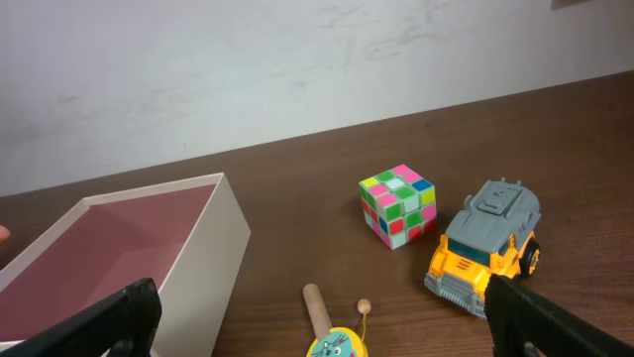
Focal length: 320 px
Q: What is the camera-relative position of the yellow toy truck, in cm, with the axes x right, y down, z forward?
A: [12.2, 4.9, 22.4]
